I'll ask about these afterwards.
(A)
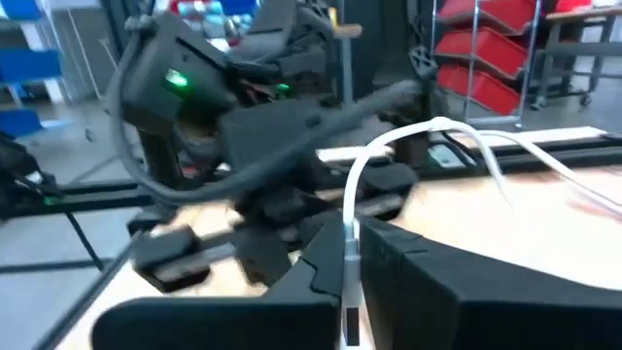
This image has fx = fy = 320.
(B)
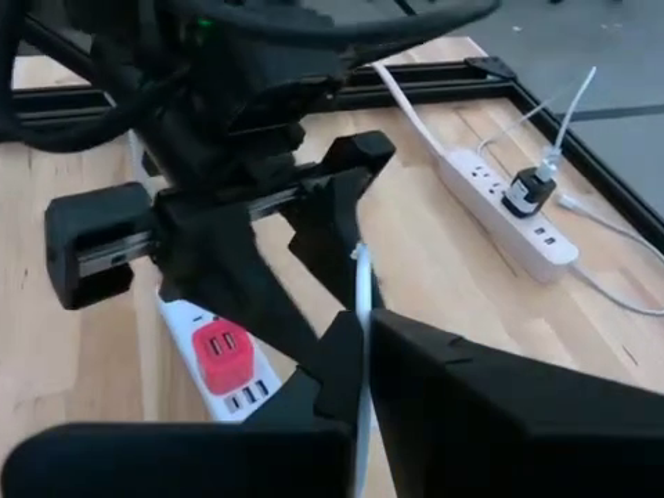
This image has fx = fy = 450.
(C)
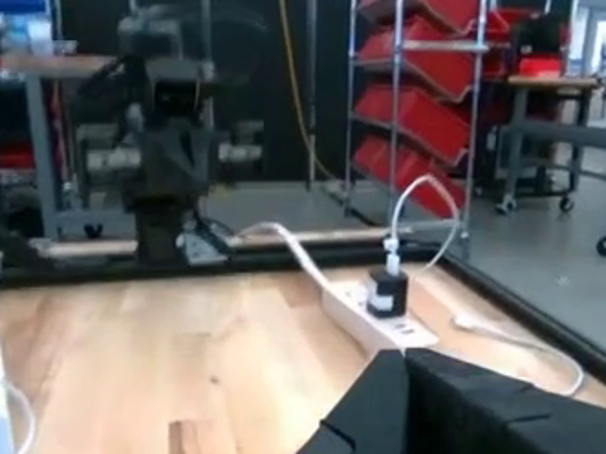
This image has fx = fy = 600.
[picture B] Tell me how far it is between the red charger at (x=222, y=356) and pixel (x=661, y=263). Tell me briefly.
Estimated: 47.5 cm.
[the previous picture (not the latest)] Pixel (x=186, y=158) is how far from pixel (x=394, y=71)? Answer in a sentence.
It's about 52.0 cm.
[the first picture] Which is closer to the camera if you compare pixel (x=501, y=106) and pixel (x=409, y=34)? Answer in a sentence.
Pretty sure it's pixel (x=409, y=34).
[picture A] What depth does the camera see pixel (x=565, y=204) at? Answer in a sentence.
Pixel (x=565, y=204) sits about 37.1 cm away.
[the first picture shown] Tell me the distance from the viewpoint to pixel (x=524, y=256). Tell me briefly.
29.8 cm or so.
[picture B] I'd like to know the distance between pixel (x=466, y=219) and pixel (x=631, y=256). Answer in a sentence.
It's about 18.0 cm.
